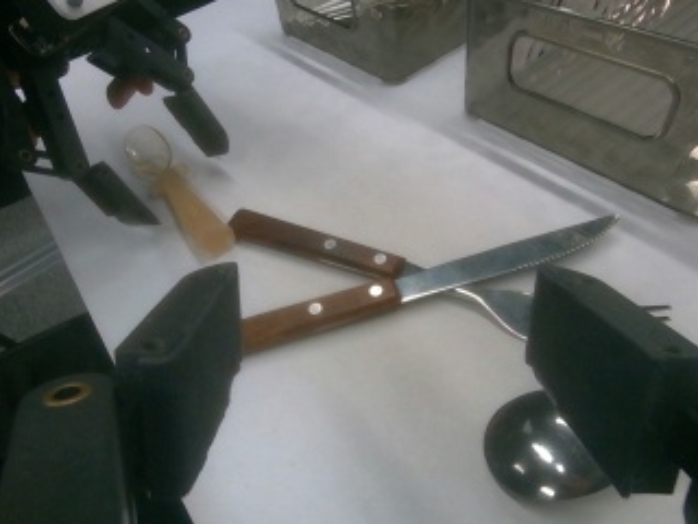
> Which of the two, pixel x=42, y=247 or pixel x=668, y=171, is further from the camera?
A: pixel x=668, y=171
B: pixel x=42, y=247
B
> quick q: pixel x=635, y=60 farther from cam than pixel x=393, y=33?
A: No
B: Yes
A
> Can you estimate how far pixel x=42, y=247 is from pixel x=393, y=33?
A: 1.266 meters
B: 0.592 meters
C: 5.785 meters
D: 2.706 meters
A
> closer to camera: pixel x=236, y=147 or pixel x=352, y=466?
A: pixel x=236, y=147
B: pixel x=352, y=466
B
